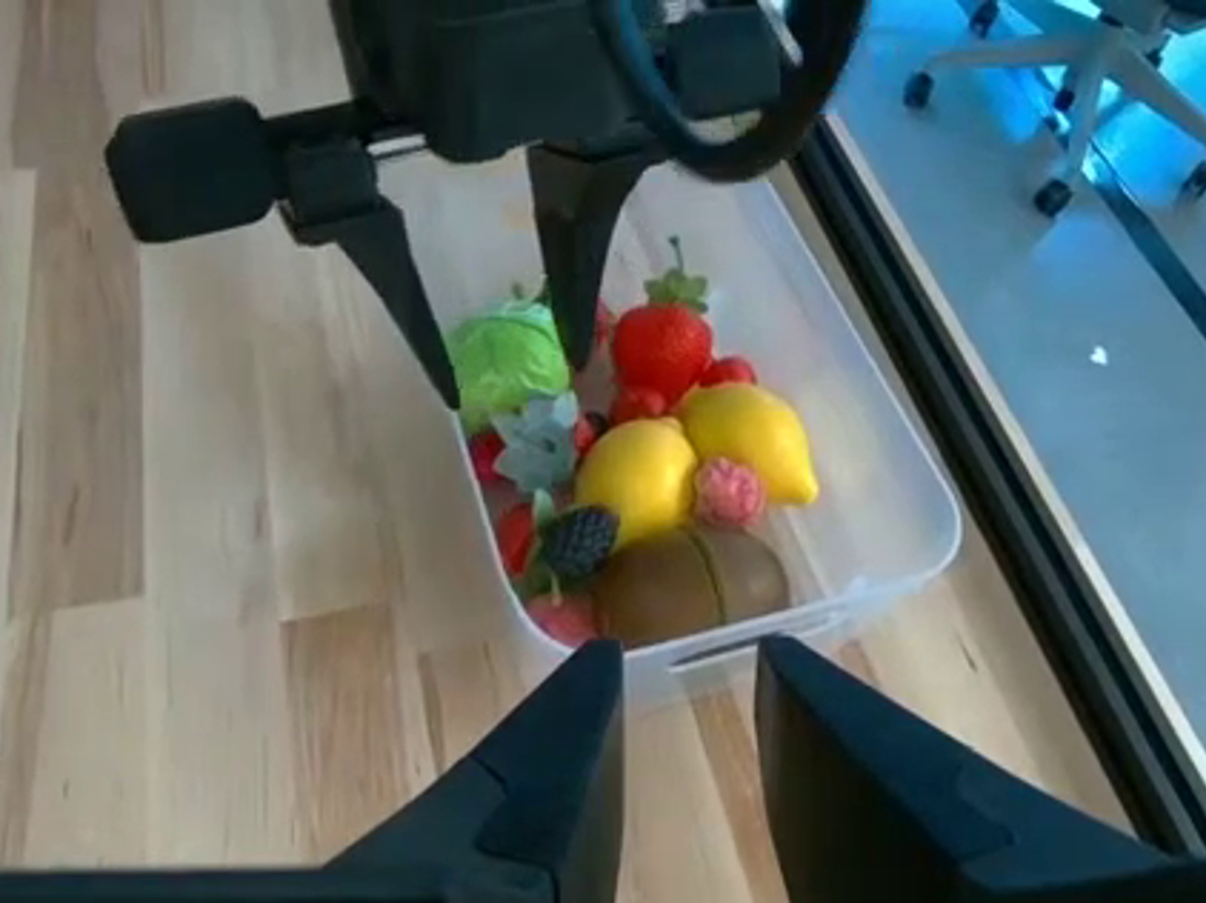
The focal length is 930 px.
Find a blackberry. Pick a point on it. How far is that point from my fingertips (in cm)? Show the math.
Where the fingertips would meet: pixel (702, 678), depth ≈ 10.9 cm
Blackberry: pixel (581, 532), depth ≈ 30.6 cm
Ahead = object depth − fingertip depth = 30.6 − 10.9 = 19.7 cm
Right of the fingertips ≈ -2.1 cm
Down from the fingertips ≈ -1.4 cm
Distance = √(ahead² + right² + down²) = √(19.7² + (-2.1)² + (-1.4)²) = 19.9 cm
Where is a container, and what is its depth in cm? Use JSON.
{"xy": [867, 541], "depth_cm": 33.9}
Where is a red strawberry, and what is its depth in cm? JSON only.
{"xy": [733, 367], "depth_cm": 35.3}
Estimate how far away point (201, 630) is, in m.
0.316
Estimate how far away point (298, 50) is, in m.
0.482
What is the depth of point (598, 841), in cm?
7.7
